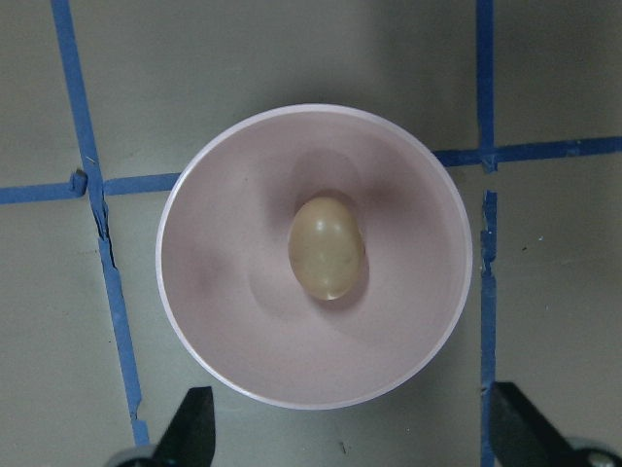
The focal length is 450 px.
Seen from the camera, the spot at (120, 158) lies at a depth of 268 mm.
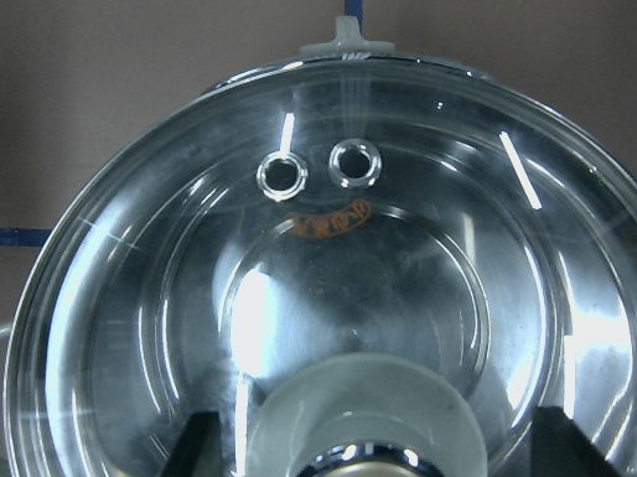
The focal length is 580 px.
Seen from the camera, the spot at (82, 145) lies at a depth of 322 mm.
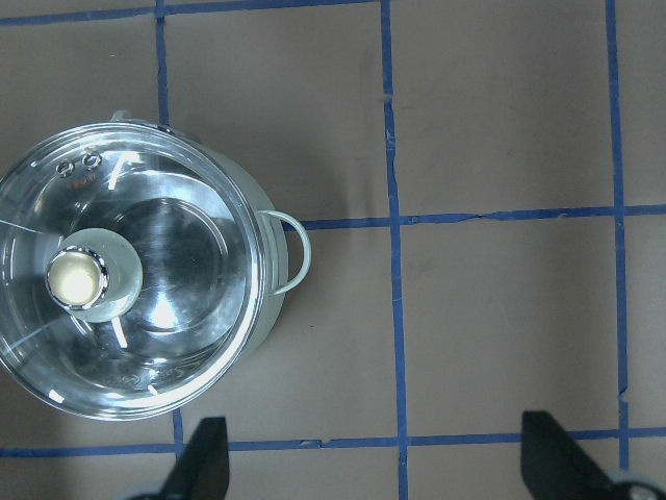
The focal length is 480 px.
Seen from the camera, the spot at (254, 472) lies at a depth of 533 mm.
